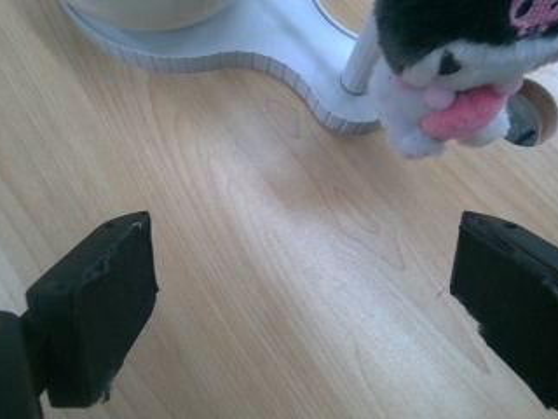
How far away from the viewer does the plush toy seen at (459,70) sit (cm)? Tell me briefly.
The depth is 12.2 centimetres.
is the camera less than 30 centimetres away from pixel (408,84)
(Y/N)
Y
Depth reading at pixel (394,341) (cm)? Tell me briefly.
Estimated at 21.1 centimetres.
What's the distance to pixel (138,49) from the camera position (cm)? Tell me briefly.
Roughly 22.5 centimetres.
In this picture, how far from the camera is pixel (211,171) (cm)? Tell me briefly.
22.4 centimetres.
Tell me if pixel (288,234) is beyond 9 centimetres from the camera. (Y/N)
Y
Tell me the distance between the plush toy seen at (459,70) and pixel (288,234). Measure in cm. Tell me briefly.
Just about 12.5 centimetres.
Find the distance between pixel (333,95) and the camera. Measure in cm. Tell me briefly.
22.9 centimetres or so.
